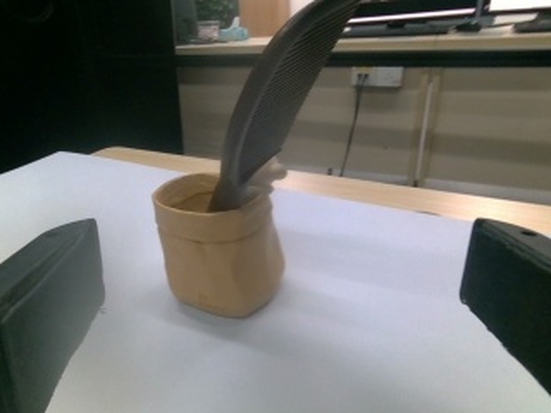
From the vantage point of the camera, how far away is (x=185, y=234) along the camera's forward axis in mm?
223

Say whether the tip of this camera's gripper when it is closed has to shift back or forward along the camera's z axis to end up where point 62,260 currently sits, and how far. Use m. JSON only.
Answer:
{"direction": "back", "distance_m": 0.046}

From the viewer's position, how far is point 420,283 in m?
0.27

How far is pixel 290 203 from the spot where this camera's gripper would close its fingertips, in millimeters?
277

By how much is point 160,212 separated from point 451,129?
1320 mm

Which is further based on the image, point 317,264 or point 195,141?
point 195,141

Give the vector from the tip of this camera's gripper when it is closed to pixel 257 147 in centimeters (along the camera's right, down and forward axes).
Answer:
(-0.9, -3.5, 6.5)

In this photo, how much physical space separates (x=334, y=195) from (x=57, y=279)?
401mm

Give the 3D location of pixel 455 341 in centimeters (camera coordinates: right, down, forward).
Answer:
(10.4, 7.8, 22.4)

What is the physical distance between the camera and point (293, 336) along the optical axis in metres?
0.23

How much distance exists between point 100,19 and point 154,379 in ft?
4.69

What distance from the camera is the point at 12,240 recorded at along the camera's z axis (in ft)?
1.13

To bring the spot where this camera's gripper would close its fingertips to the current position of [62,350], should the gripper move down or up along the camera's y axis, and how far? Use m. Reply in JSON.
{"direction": "down", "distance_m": 0.021}

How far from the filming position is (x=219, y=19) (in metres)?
1.95

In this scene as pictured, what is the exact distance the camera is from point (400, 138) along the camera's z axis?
142.0 centimetres

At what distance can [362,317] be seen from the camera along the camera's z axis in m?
0.24

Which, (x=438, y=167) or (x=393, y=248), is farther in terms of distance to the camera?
(x=438, y=167)

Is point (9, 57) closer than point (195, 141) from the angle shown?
Yes

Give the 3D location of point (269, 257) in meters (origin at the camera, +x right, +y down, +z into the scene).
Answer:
(-0.004, 0.033, 0.246)

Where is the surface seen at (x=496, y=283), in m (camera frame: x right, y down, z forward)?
(0.048, 0.017, 0.086)

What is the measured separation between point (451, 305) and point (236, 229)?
0.15 metres

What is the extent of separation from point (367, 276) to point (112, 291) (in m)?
0.19

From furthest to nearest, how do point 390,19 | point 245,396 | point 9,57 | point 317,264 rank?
point 390,19
point 9,57
point 317,264
point 245,396

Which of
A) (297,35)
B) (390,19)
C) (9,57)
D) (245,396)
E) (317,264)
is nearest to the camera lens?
(297,35)

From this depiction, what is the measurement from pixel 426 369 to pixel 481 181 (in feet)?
4.35

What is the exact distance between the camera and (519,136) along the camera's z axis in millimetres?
1247

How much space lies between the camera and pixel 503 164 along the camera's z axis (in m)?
1.30
